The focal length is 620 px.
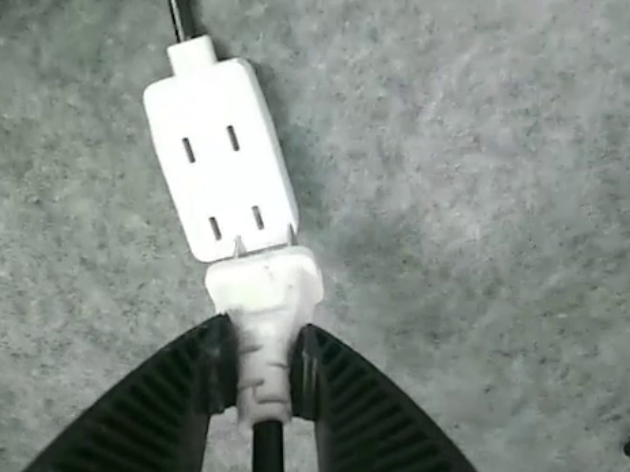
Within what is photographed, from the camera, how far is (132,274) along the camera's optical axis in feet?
0.652

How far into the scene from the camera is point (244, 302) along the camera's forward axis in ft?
0.455

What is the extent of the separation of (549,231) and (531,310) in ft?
0.097

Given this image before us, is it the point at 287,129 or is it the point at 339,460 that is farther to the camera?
the point at 287,129

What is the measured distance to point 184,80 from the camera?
0.160 m

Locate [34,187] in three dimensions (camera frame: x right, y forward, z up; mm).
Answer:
(-85, 185, 15)

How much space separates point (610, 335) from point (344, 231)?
0.339 ft

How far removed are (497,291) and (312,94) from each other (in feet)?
0.301

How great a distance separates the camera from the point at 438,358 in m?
0.220

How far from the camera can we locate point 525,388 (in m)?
0.230

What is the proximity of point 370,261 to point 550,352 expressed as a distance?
7.6 centimetres

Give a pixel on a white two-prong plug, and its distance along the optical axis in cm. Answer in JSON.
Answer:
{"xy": [263, 304], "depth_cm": 13.8}

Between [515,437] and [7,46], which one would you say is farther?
[515,437]

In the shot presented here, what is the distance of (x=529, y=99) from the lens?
0.606ft

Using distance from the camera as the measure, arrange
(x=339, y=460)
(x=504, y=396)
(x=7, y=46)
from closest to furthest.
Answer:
(x=339, y=460)
(x=7, y=46)
(x=504, y=396)

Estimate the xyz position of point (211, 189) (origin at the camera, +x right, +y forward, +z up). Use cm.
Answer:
(-2.8, 16.7, 1.3)

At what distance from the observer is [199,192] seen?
0.550ft

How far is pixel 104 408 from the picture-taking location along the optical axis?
0.097 metres

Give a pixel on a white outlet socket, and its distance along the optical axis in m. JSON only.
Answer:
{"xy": [221, 167], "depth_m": 0.166}
